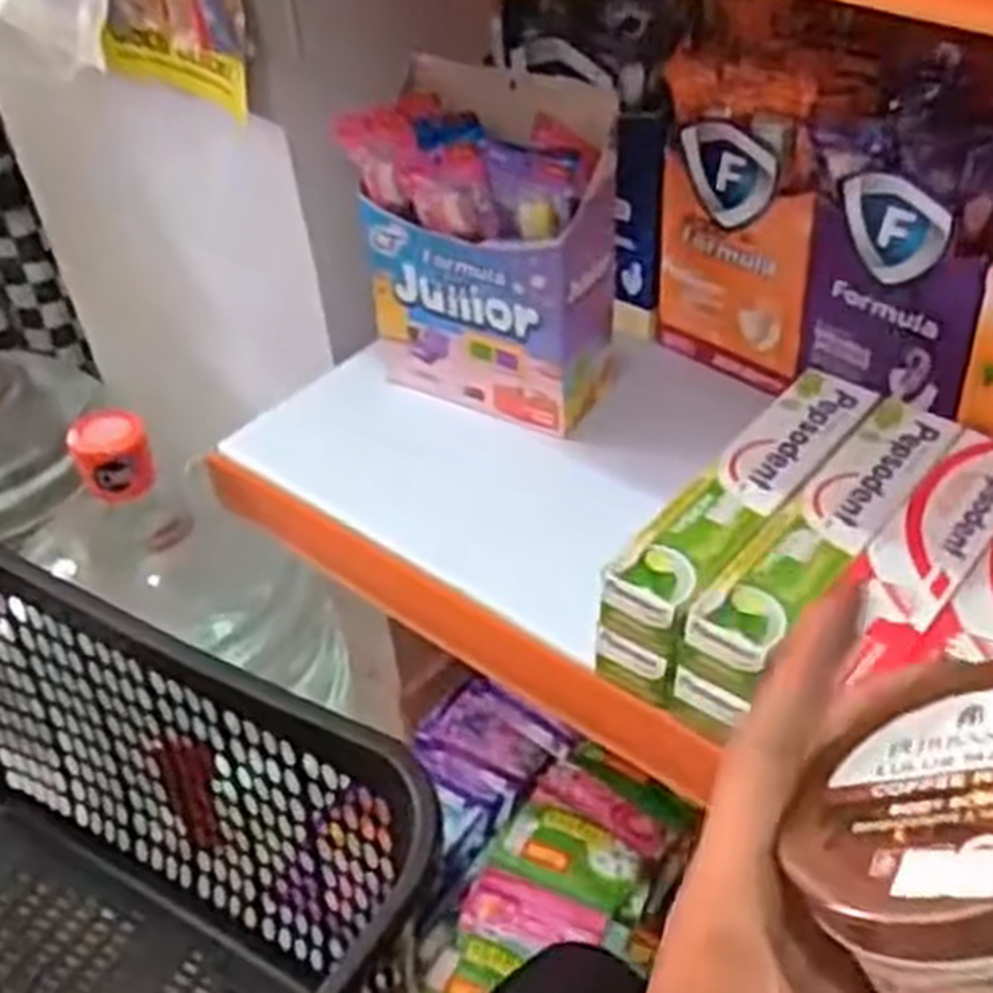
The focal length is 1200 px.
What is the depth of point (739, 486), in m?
0.599
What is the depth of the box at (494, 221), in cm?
73.0
